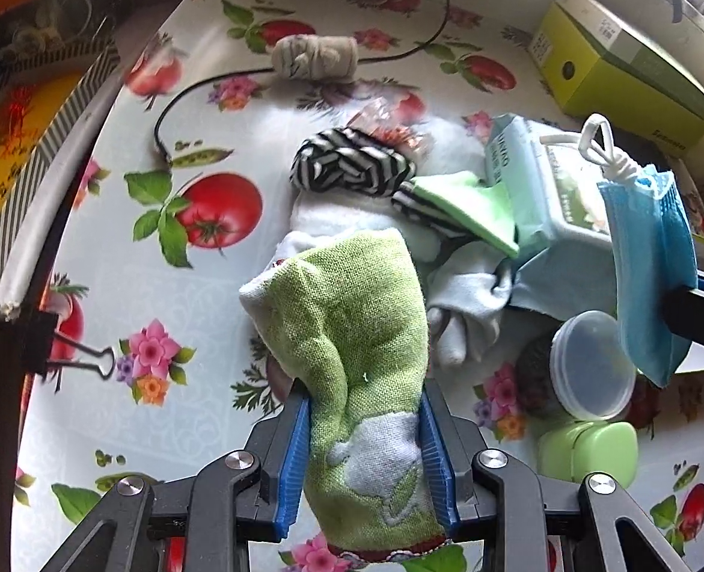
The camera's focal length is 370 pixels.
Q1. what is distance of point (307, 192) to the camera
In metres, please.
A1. 0.253

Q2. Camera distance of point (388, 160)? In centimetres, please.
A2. 24.4

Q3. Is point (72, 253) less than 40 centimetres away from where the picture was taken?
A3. yep

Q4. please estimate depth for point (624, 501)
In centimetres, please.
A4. 5.2

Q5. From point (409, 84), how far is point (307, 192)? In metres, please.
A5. 0.188

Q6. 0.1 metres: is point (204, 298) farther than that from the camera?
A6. yep

